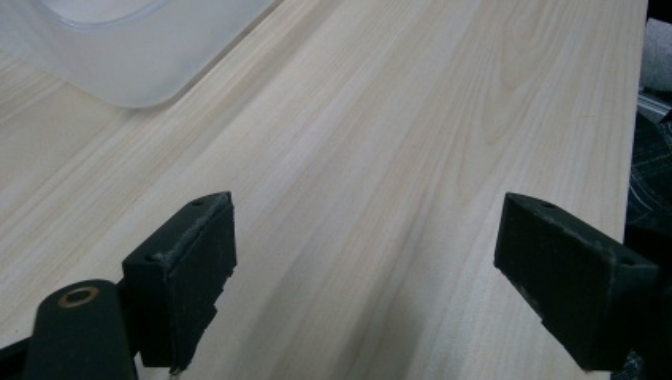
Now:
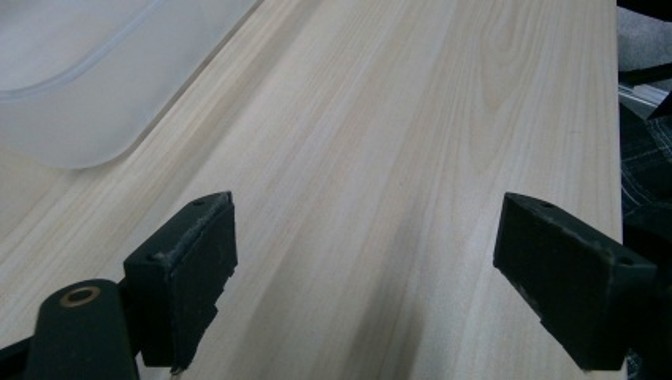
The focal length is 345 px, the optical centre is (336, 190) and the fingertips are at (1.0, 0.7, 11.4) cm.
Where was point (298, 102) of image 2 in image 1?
[326, 70]
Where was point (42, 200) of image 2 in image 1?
[100, 132]
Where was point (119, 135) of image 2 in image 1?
[169, 81]
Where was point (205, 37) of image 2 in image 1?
[248, 7]
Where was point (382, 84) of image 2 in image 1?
[404, 61]
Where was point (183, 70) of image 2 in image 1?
[226, 33]
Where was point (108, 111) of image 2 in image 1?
[163, 56]
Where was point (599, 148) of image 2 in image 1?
[611, 133]
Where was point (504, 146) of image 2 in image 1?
[516, 123]
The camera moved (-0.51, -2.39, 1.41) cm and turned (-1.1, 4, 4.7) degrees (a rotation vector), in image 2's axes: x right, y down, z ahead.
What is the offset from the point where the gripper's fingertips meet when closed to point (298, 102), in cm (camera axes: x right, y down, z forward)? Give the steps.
Match in image 1: (326, 70)
Lens distortion: small
Corrected for the turn = (326, 70) rotated by (1.1, -4, -4.7) degrees = (291, 64)
Shift in y = 64 − 102 = -38 px
Pixels from centre = 64 − 190 = -126 px
Depth = (focal length × move down − pixels from centre × move ahead) ÷ shift = (345 × (-2.39) − (-126) × 1.41) ÷ (-38) = (-824.55 − (-177.66)) ÷ (-38) = -646.89 ÷ (-38) = 17.0 cm
Right of the camera = (x − centre x) × depth ÷ focal length = (298 − 336) × 17.0 ÷ 345 = -1.9 cm
Down from the camera = (y − centre y) × depth ÷ focal length = (102 − 190) × 17.0 ÷ 345 = -4.3 cm
From the fingertips = (right, down, depth) − fingertips = (-1.9, -4.3, 17.0) − (1.0, 0.7, 11.4) = (-2.9, -5.0, 5.6) cm
Would closing now pinch that exact spot? no
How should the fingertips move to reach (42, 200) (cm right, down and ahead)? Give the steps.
Match in image 1: (100, 132)
Lens distortion: small
Corrected for the turn = (100, 132) rotated by (1.1, -4, -4.7) degrees = (57, 144)
Shift in y = 144 − 200 = -56 px
Pixels from centre = 144 − 190 = -46 px
Depth = (focal length × move down − pixels from centre × move ahead) ÷ shift = (345 × (-2.39) − (-46) × 1.41) ÷ (-56) = (-824.55 − (-64.86)) ÷ (-56) = -759.69 ÷ (-56) = 13.6 cm
Right of the camera = (x − centre x) × depth ÷ focal length = (42 − 336) × 13.6 ÷ 345 = -11.6 cm
Down from the camera = (y − centre y) × depth ÷ focal length = (200 − 190) × 13.6 ÷ 345 = 0.4 cm
From the fingertips = (right, down, depth) − fingertips = (-11.6, 0.4, 13.6) − (1.0, 0.7, 11.4) = (-12.6, -0.3, 2.2) cm
Would closing now pinch that exact spot? no
